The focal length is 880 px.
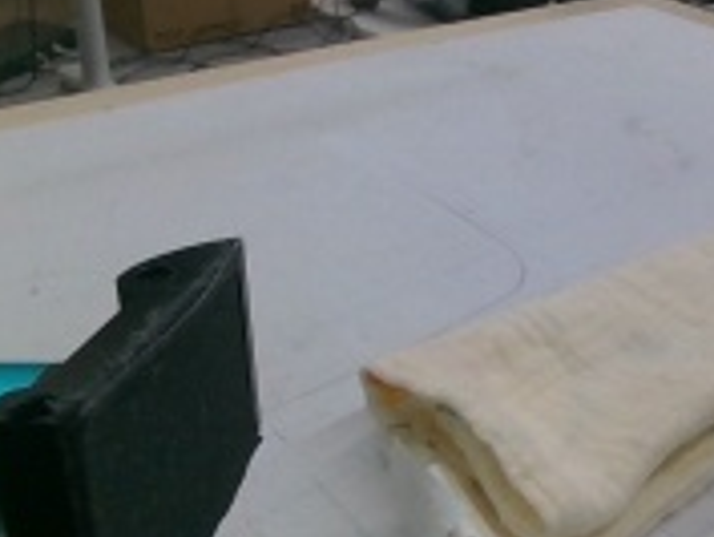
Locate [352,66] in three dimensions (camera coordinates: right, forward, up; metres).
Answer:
(-0.001, 0.497, 0.113)

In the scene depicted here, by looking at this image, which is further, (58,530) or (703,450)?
(703,450)

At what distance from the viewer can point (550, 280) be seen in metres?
0.310

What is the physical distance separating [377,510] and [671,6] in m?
0.548

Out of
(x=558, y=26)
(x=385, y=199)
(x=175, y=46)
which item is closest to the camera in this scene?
(x=385, y=199)

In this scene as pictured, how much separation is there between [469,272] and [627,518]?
12.8cm

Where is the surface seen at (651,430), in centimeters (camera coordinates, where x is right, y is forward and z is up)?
(7.4, 21.3, -4.1)

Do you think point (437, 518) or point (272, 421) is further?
point (272, 421)

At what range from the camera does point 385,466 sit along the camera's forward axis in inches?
9.25

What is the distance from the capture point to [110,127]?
1.380ft

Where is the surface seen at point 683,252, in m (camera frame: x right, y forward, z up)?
(0.112, 0.288, 0.005)

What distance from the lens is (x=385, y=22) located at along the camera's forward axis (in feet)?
8.710

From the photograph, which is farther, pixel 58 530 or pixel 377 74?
pixel 377 74

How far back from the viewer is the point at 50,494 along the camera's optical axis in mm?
70

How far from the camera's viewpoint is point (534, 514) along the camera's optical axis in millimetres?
191

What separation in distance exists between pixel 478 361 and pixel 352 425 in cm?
4.0

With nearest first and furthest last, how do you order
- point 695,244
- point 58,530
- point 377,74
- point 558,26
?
point 58,530 → point 695,244 → point 377,74 → point 558,26

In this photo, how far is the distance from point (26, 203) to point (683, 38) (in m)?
0.420

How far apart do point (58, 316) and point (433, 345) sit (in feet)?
0.417

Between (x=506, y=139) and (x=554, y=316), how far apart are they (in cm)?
17.5

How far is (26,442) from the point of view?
6.9cm

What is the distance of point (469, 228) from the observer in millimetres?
342

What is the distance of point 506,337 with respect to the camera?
24.9cm
